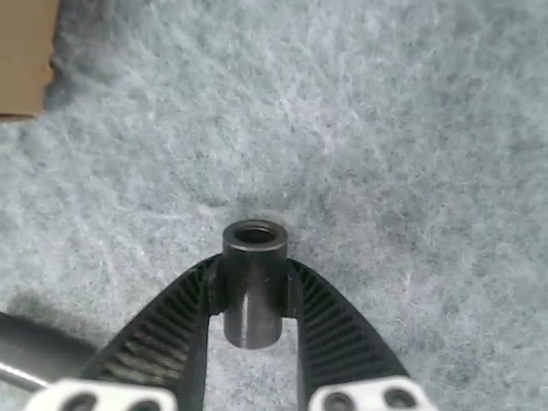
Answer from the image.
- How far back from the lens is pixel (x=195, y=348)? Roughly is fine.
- ~9 centimeters
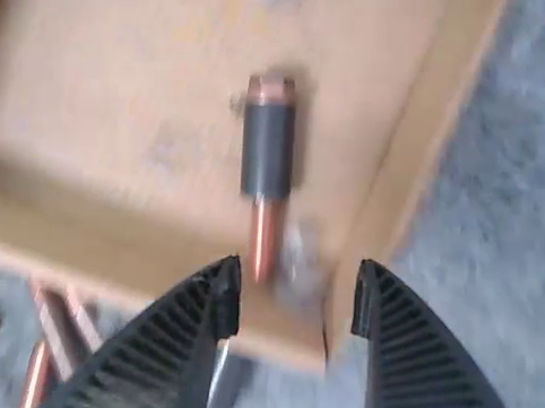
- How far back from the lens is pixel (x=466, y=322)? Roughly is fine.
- ~19 centimeters
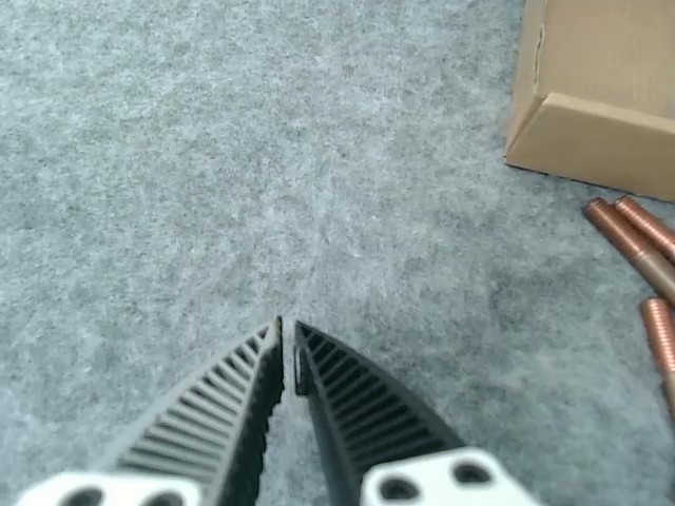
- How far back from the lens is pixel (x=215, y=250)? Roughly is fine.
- ~20 centimeters
